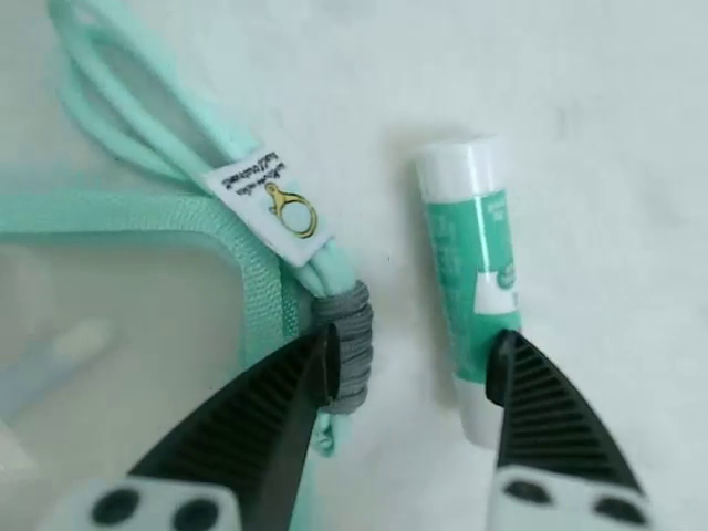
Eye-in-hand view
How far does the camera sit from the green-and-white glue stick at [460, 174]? Roughly 12.3 cm.
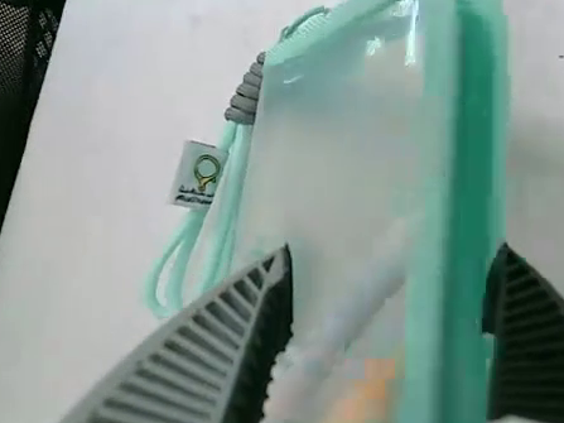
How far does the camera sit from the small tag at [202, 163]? Roughly 25.5 cm.
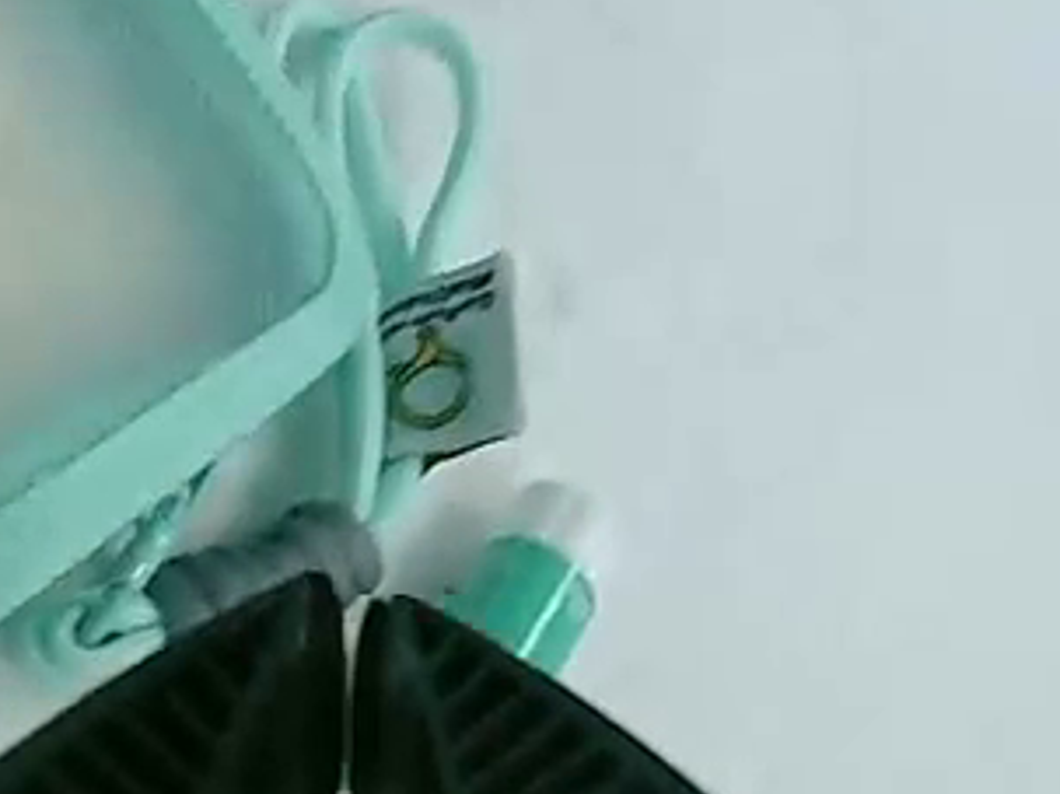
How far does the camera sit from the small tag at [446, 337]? Roughly 24.7 cm.
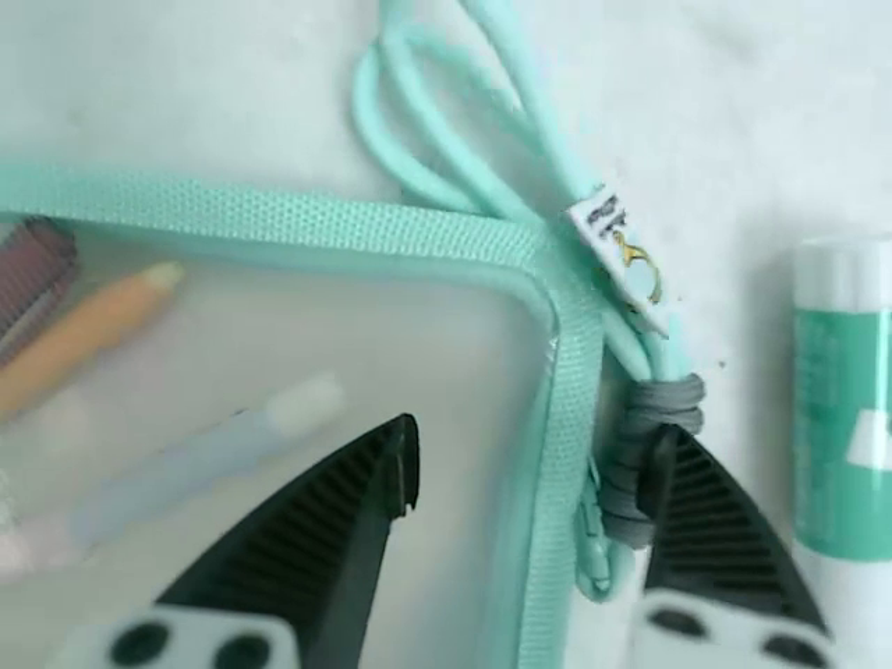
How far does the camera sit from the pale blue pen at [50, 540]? Roughly 16.1 cm.
